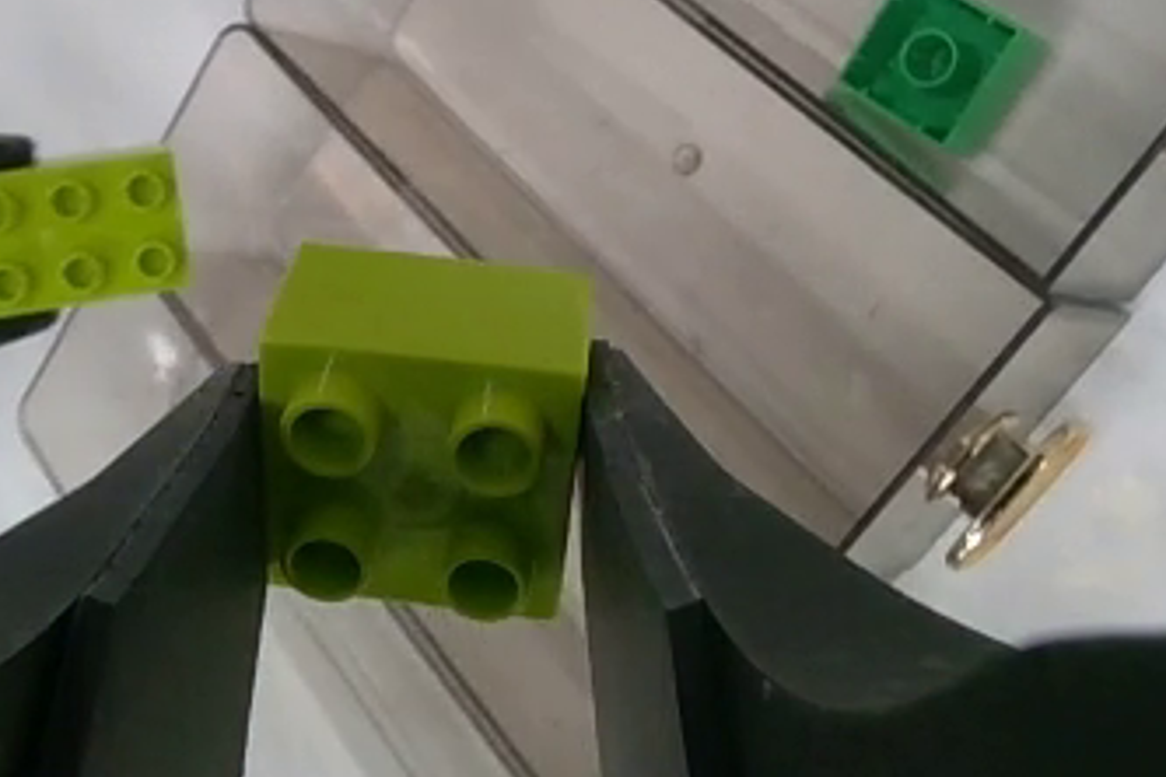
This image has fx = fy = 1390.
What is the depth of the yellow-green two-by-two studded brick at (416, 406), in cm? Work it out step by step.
Actual size: about 3.5 cm
Edge pixels: (395, 604), (433, 256)
Size in pixels = sqrt((433 - 395)^2 + (604 - 256)^2) = 350 px
Depth = focal length * actual size / size in pixels = 1390 * 3.5 / 350 = 13.9 cm
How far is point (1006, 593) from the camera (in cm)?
30.8
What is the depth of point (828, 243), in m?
0.341
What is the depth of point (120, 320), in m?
0.439
